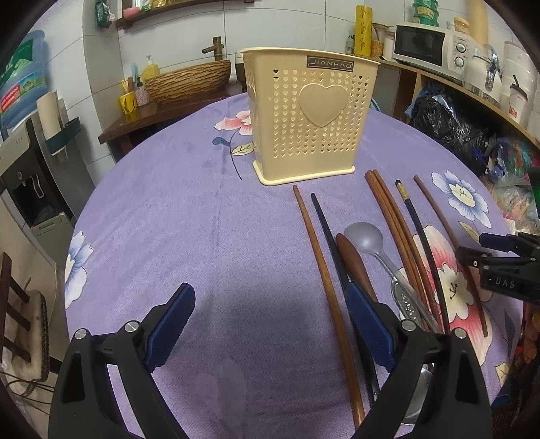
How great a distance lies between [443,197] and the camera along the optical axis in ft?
0.759

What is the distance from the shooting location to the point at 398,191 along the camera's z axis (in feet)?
0.775

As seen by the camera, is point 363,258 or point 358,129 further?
point 358,129

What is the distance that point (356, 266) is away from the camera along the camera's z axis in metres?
0.156

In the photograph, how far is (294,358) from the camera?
119mm

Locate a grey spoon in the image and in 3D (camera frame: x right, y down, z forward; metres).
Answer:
(365, 236), at (0.091, 0.010, 0.186)

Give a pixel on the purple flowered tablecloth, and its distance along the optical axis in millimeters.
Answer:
[203, 220], 205 millimeters

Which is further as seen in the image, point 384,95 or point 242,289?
point 384,95

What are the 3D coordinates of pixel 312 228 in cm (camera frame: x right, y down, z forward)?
(3.9, 0.1, 19.4)

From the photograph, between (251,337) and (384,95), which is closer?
(251,337)

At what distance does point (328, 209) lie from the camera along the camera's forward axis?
8.44 inches

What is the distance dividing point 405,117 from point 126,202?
100.6 centimetres

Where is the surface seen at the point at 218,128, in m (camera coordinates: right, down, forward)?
(-0.103, -0.195, 0.372)

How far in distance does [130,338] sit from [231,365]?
81mm

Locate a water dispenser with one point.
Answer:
(30, 176)

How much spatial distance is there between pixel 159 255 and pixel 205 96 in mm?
721

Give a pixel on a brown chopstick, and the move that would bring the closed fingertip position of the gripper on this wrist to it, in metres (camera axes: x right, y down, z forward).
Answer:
(321, 270), offset (0.042, 0.001, 0.033)

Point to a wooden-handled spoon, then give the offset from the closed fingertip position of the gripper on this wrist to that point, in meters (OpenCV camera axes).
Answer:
[351, 260], offset (0.067, -0.007, 0.029)

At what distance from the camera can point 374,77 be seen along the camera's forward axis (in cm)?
16.1

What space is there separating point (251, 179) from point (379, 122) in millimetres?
391

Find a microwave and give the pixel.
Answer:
(425, 44)

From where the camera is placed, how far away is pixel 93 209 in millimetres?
225

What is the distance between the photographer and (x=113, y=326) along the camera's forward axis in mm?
124
